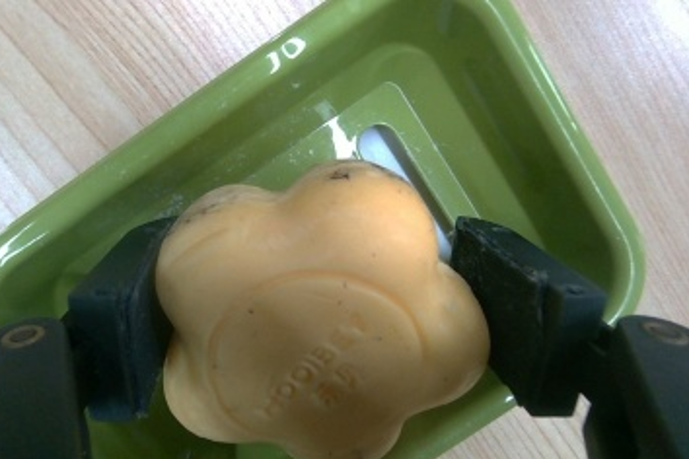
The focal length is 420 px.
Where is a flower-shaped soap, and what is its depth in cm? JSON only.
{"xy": [329, 343], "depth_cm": 6.2}
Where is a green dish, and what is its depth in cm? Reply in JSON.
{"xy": [415, 69], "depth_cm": 10.1}
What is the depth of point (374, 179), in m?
0.062
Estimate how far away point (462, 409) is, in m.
0.093
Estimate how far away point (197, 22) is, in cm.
11.3
